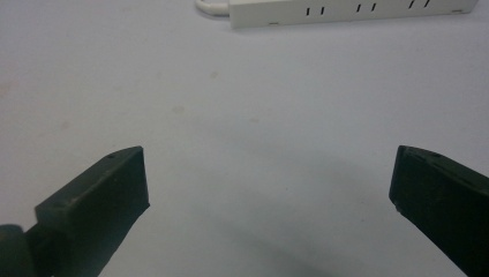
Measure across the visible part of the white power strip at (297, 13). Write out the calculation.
Real span ~ 20.6 cm
Endpoints: (213, 13), (441, 13)
Apparent span = 441 - 213 = 228 px
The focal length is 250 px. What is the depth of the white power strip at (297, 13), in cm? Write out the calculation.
Depth = focal length * real span / apparent span = 250 * 20.6 / 228 = 22.6 cm
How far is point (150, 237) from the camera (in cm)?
14.0
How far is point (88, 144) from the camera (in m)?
0.179
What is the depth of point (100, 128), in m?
0.186
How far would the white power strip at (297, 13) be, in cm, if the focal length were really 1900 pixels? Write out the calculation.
Depth = focal length * real span / apparent span = 1900 * 20.6 / 228 = 171.7 cm
